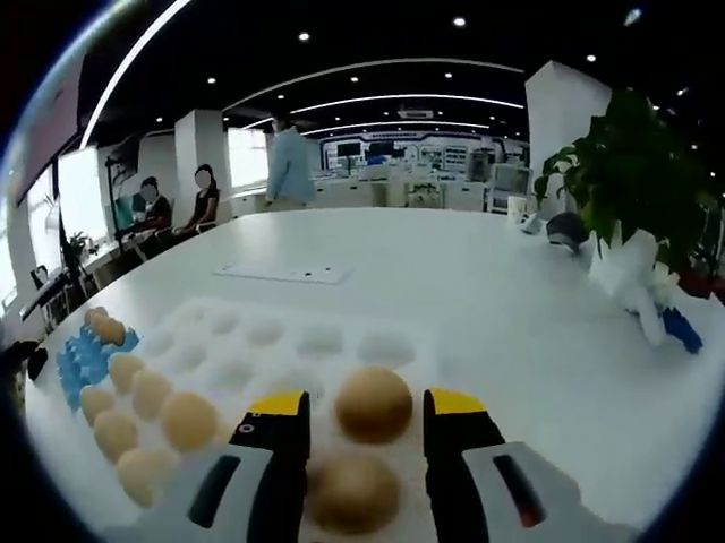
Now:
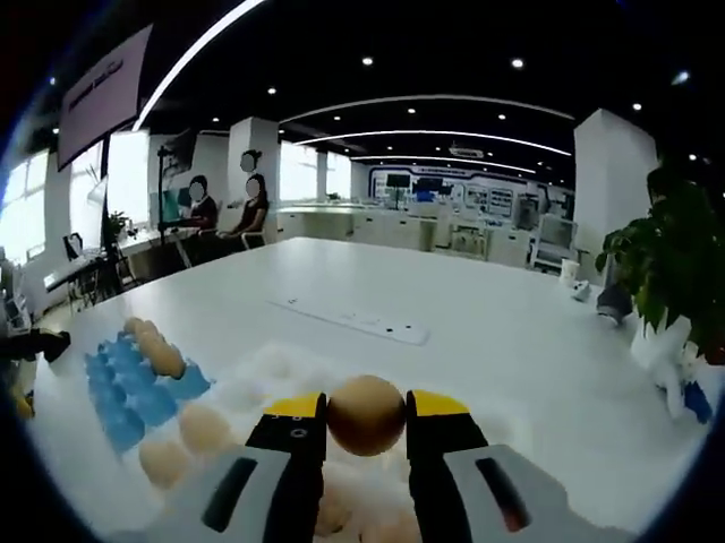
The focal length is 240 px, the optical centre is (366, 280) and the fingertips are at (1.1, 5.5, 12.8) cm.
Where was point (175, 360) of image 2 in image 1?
[117, 330]
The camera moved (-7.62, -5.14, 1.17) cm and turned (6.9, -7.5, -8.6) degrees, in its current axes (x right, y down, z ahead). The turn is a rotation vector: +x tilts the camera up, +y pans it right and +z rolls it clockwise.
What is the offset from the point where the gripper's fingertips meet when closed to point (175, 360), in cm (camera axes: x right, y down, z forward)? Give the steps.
In image 1: (117, 330)
Lens distortion: too large to triangulate
Depth: about 19.2 cm
Right of the camera: about -21.3 cm
Down from the camera: about 8.9 cm
Offset = (right, down, depth) - fingertips = (-21.3, 8.9, 19.2) - (1.1, 5.5, 12.8) = (-22.4, 3.4, 6.4) cm
Between the fingers? no
